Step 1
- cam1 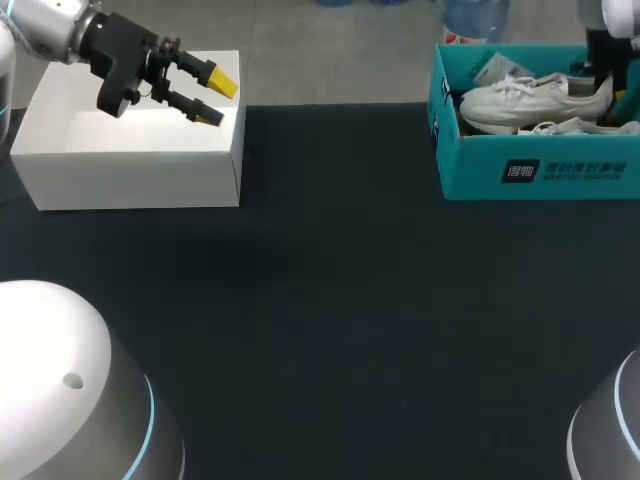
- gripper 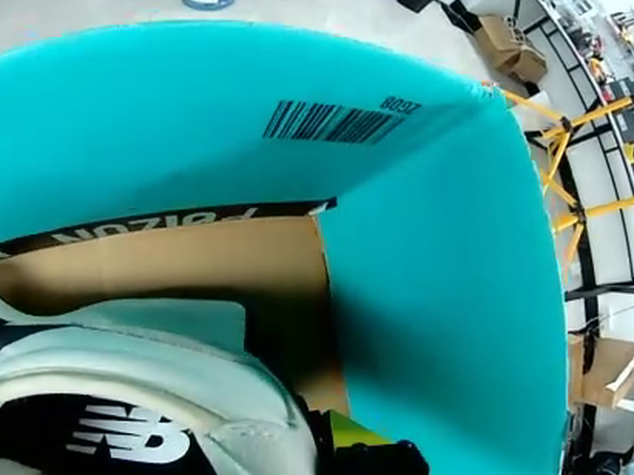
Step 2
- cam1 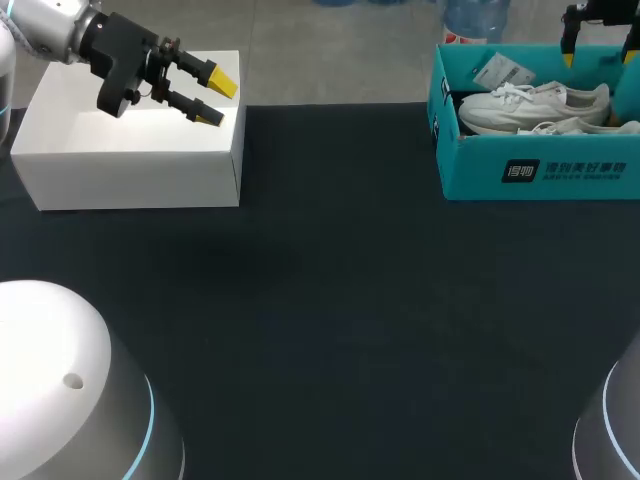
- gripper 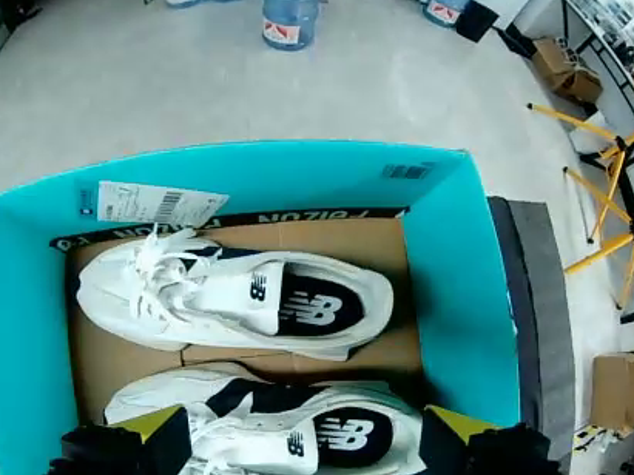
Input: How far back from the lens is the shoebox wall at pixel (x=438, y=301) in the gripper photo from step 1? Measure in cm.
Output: around 11.9 centimetres
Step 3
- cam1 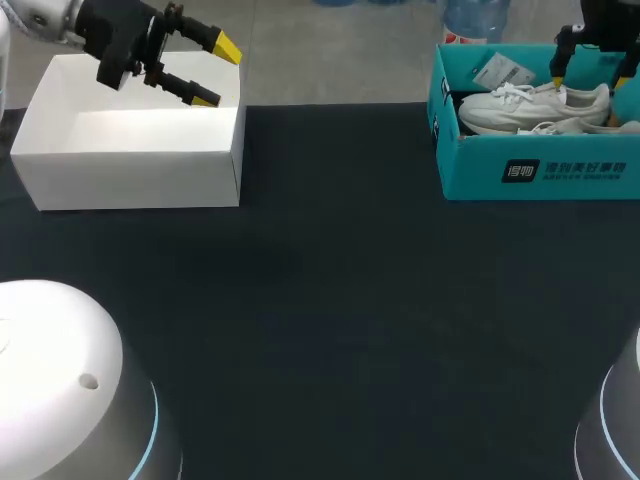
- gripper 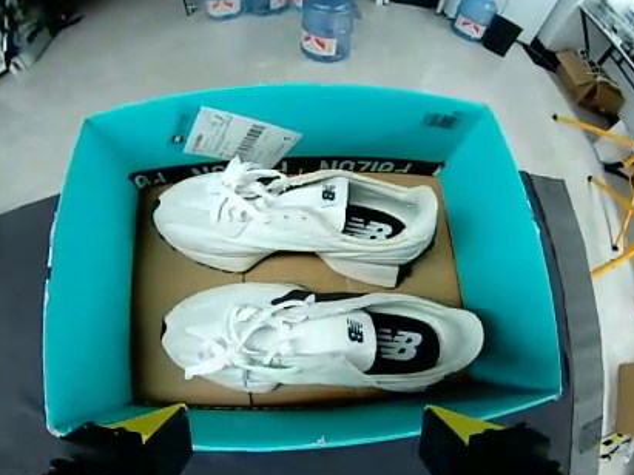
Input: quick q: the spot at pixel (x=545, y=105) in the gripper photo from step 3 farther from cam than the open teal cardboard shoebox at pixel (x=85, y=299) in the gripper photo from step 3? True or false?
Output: true
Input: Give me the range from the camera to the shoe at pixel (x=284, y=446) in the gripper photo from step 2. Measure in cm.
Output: around 20.0 centimetres
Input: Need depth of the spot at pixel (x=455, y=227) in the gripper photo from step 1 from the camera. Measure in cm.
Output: around 10.8 centimetres
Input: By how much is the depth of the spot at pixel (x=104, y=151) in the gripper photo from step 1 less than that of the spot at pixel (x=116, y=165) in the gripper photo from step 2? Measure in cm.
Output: 10.9 centimetres
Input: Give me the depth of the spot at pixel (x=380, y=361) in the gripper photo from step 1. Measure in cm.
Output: around 15.9 centimetres
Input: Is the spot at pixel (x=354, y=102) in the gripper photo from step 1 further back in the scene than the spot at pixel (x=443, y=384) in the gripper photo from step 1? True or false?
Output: false
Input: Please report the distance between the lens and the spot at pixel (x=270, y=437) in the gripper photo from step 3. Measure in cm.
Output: around 17.8 centimetres
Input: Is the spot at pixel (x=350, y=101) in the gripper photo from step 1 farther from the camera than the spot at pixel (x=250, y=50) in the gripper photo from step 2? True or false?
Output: false
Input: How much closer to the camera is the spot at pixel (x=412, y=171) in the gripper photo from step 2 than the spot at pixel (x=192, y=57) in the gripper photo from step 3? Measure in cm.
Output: 133.5 centimetres
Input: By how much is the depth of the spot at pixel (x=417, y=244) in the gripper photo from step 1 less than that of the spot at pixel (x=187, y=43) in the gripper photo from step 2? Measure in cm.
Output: 129.7 centimetres
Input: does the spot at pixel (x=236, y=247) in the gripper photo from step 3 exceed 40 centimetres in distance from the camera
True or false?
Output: false
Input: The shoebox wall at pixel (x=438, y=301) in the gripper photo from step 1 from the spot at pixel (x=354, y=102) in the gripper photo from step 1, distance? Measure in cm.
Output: around 8.0 centimetres
